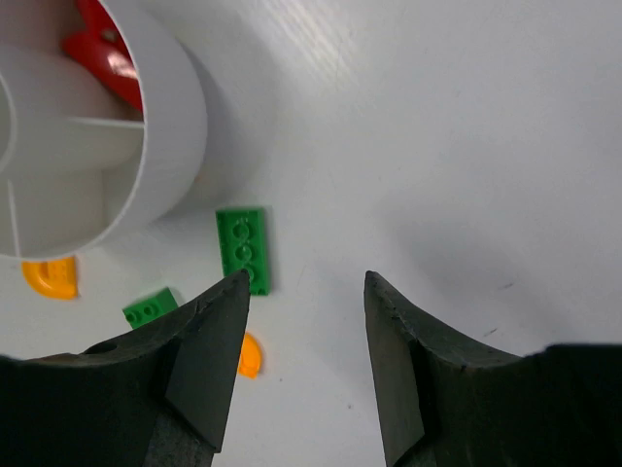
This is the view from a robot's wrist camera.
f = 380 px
> Which of the round white plastic dish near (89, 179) and the green lego near (240, 226) sits nearer to my fingertips?
A: the round white plastic dish B: the green lego
B: the green lego
